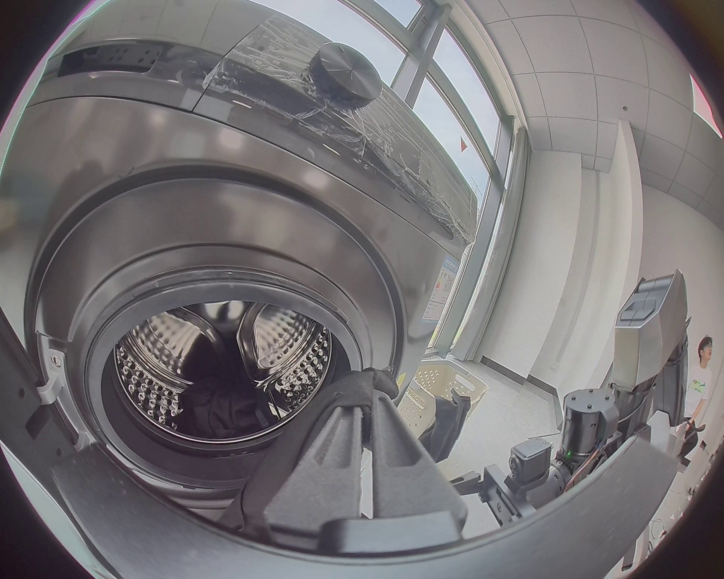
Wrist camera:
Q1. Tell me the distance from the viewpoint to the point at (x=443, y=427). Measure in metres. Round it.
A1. That's 0.47 m.

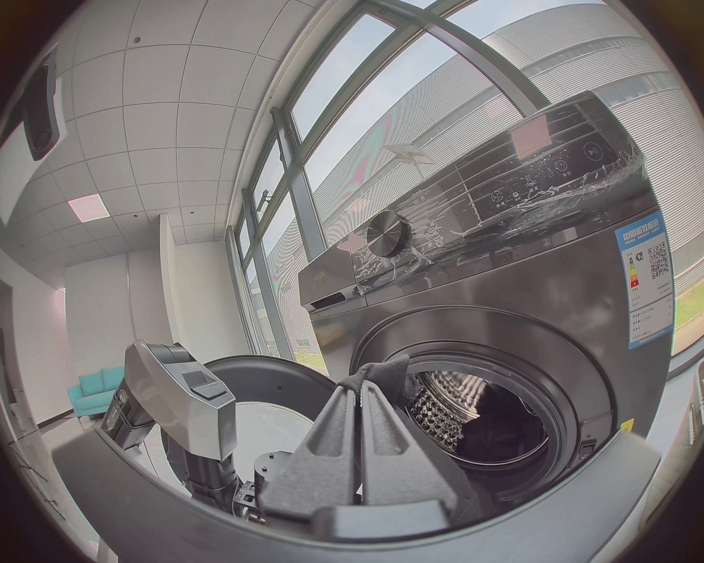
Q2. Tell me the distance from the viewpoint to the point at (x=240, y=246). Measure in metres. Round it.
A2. That's 3.44 m.

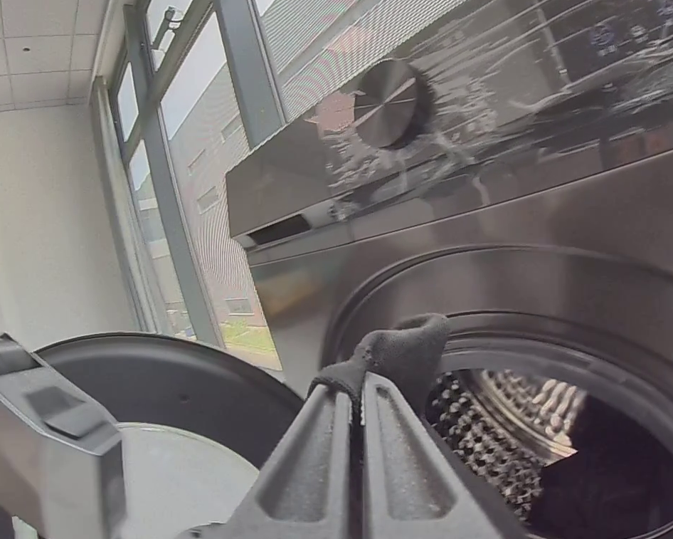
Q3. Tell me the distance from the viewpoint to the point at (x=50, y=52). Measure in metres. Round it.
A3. That's 2.38 m.

